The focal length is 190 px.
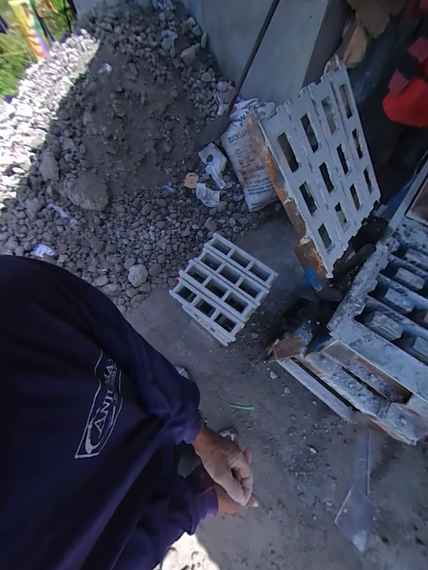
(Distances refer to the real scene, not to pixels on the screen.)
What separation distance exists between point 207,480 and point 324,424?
108.3 cm

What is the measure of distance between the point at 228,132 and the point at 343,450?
2.32m

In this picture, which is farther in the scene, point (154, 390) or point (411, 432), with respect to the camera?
point (411, 432)

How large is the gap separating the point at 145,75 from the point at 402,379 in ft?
7.31

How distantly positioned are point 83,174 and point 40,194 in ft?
1.43

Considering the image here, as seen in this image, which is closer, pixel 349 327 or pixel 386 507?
pixel 349 327

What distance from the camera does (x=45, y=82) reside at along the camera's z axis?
1.68 meters

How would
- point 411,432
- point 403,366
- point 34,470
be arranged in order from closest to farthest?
1. point 34,470
2. point 403,366
3. point 411,432

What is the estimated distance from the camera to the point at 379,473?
1072 mm

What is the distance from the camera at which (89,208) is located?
1.47 metres

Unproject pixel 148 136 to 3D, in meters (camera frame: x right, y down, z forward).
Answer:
(-0.522, -1.185, 1.545)

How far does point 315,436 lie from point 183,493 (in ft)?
3.65

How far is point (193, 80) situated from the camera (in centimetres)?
167.8

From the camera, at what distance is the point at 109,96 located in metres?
1.41

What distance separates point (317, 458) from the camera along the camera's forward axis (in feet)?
3.57

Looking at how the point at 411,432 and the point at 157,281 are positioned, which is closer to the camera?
the point at 411,432

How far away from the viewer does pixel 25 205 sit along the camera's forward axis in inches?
59.96

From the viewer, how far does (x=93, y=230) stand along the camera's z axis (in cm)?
151.3

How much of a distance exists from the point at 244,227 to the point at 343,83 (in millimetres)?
1293

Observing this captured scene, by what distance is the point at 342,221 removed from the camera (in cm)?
54.7

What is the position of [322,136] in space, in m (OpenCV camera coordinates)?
(0.273, -0.372, 0.485)

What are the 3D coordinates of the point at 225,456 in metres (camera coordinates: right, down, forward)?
(0.023, 0.340, 0.383)

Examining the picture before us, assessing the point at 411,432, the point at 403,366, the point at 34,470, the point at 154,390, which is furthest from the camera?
the point at 411,432
